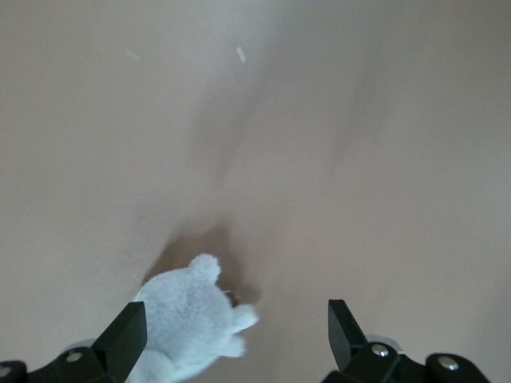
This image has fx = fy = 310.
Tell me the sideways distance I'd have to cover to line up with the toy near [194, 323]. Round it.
Something like 0.03 m left.
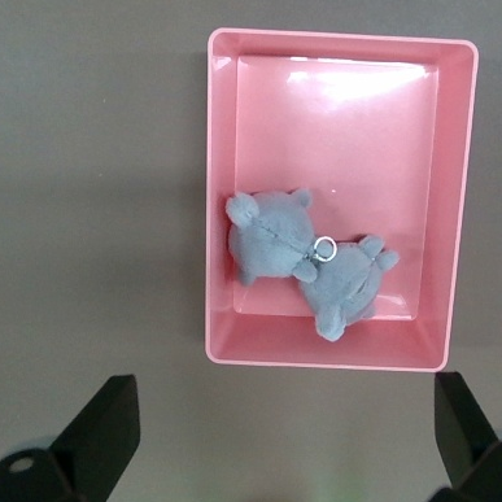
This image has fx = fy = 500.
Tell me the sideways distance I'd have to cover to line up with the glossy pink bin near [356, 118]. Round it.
Something like 0.05 m right.
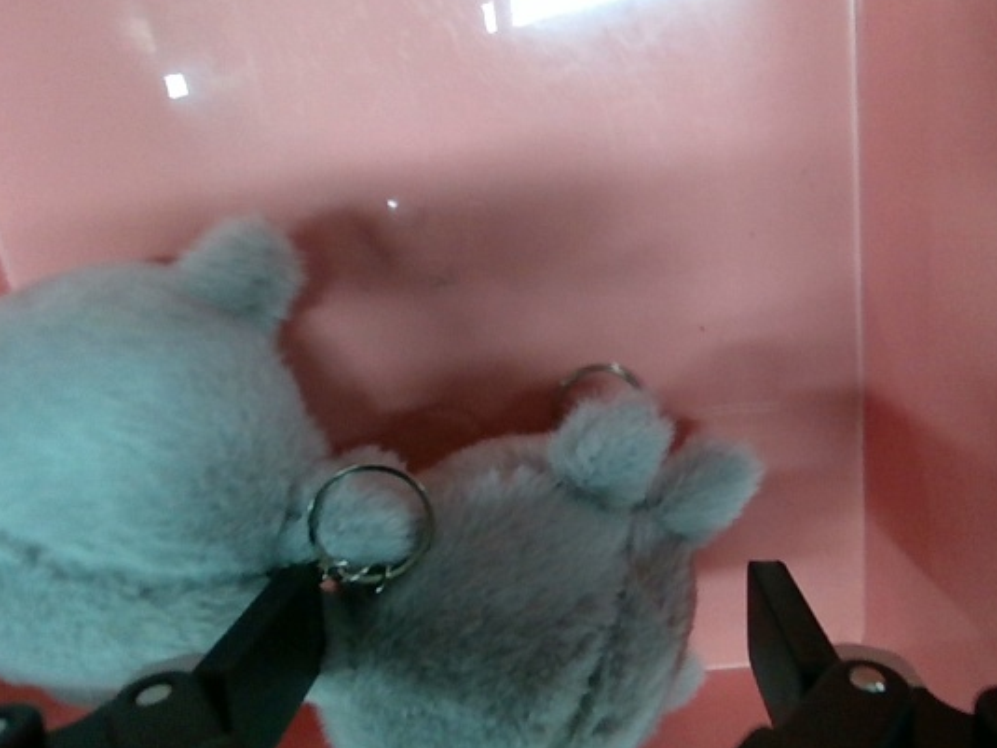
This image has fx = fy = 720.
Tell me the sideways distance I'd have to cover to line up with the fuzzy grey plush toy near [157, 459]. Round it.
Something like 0.07 m left.
